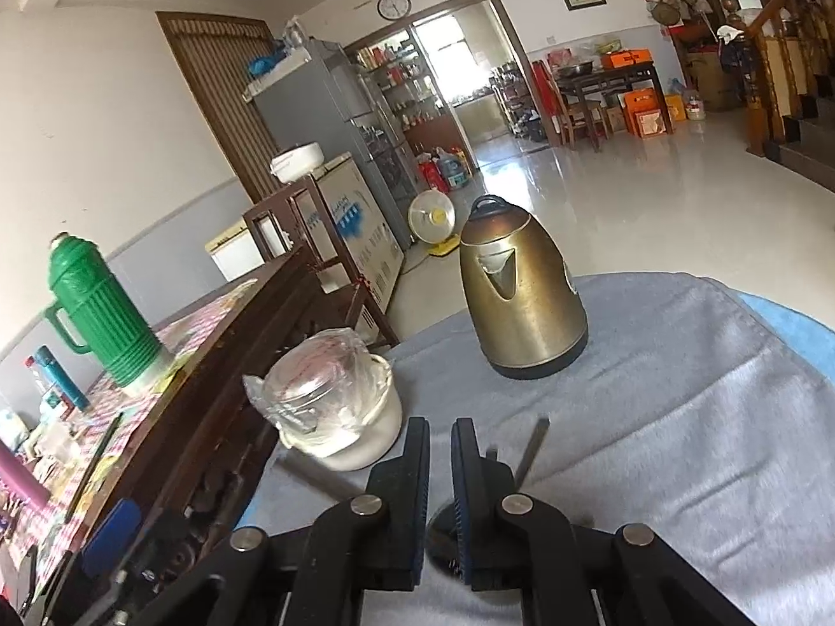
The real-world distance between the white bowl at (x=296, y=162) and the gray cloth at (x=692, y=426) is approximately 2183 millimetres.
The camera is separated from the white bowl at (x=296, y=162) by 1960 millimetres.
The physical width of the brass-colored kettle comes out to 127 millimetres.
